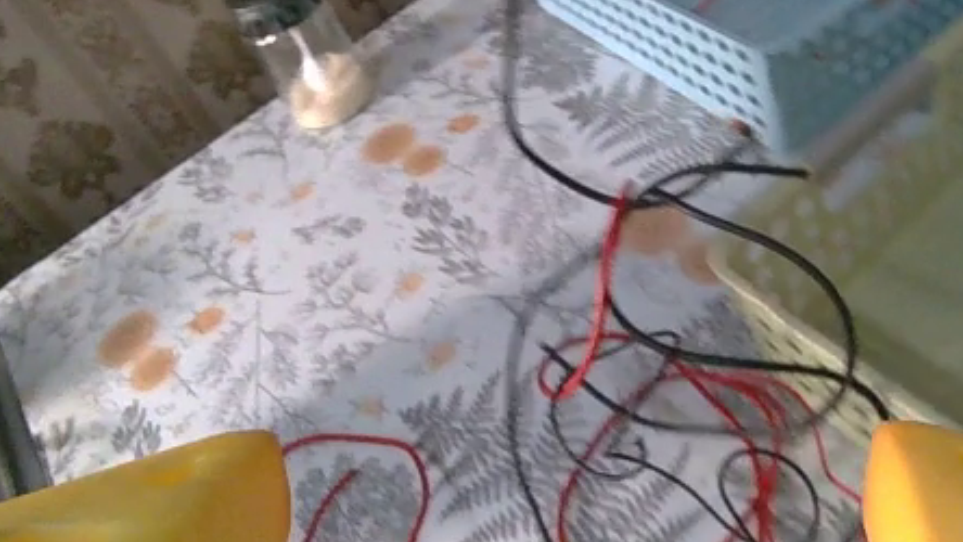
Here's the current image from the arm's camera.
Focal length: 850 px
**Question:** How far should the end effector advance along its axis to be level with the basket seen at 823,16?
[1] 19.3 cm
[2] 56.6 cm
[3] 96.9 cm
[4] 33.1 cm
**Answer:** 4

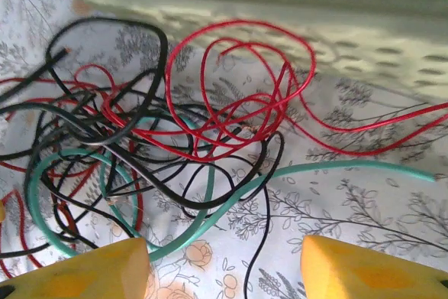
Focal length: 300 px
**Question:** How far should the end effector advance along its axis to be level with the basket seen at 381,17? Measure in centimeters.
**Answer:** 1.9 cm

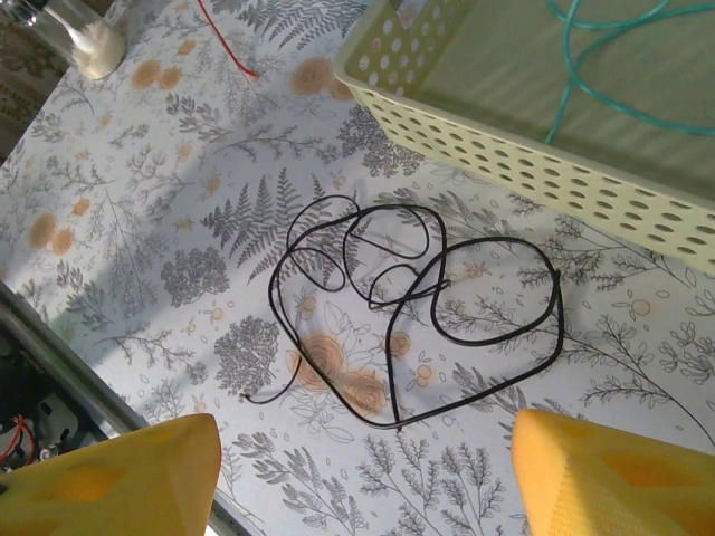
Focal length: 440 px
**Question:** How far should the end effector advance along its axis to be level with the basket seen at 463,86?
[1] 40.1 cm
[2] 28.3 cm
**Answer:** 2

